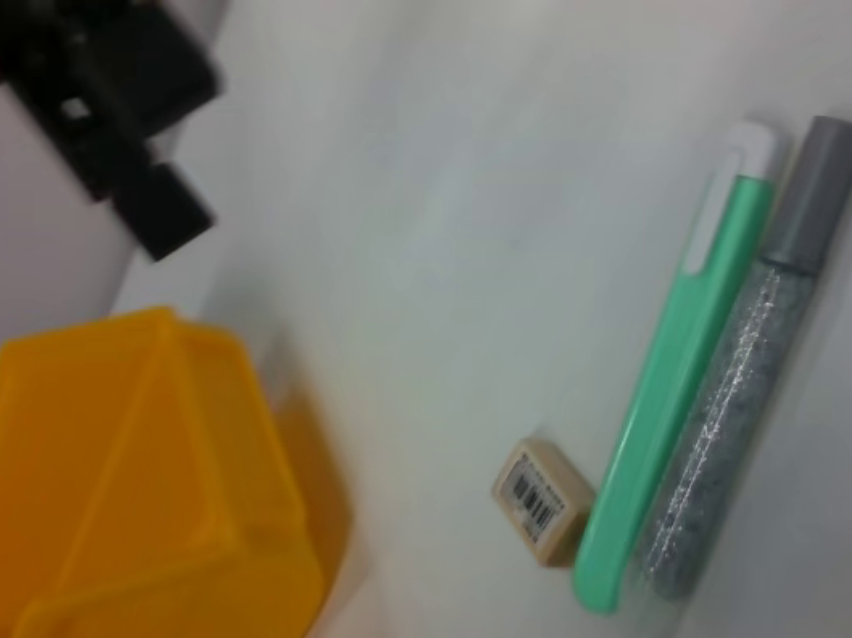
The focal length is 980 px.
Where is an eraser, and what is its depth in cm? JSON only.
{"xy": [546, 501], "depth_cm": 27.0}
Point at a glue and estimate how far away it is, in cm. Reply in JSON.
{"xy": [748, 419], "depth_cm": 22.4}
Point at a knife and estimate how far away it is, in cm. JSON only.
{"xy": [675, 371], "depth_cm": 23.7}
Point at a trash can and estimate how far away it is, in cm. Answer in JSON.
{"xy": [113, 550], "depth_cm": 48.7}
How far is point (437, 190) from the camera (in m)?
0.357
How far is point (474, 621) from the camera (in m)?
0.310
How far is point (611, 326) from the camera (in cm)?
27.4
